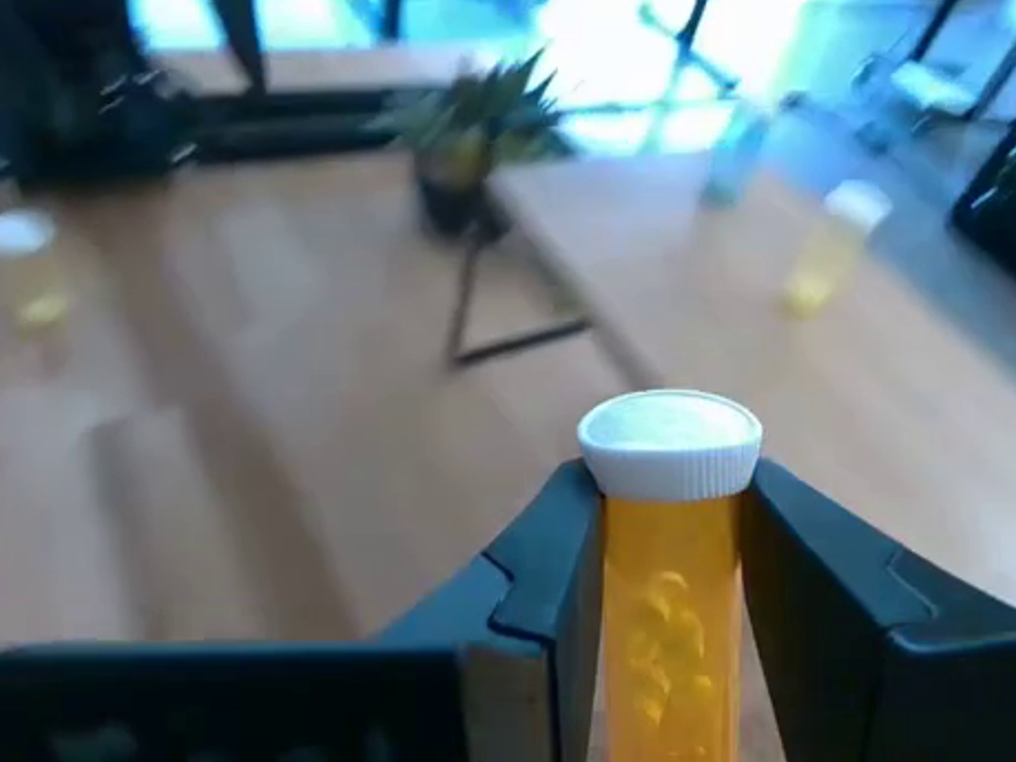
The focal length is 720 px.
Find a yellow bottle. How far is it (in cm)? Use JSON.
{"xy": [855, 202], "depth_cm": 33.6}
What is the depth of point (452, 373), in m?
0.476
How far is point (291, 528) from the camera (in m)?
0.372
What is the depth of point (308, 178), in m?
0.572
